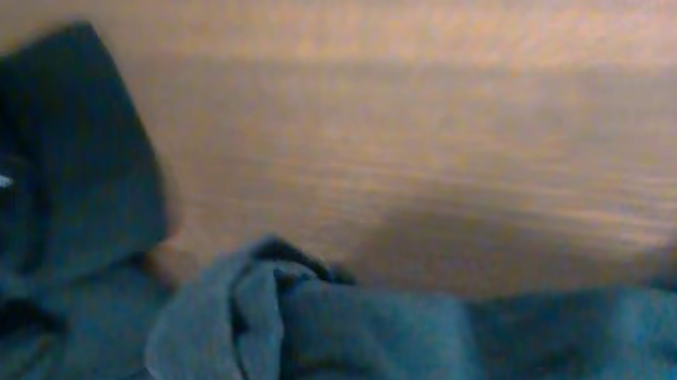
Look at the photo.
Quick one: depth of point (323, 127)? I need it in mm. A rough figure will do. Digits only. 346
How far back from the lens is point (247, 232)? I need it in mm. A rough figure will do. Digits only. 331
Taking depth into account, what's the distance between point (323, 127) and point (178, 131)? I need it in mm. A rough figure will do. Digits only. 92
Depth reading at point (538, 35)? I need it in mm. A rough figure will do. Digits only. 345
Point (632, 4) is how far from the camera? I need it in mm. A rough figure will do. Digits only. 342
Say whether point (178, 131) is located less than 770 millimetres from the camera that shot this. (Y/N) Y
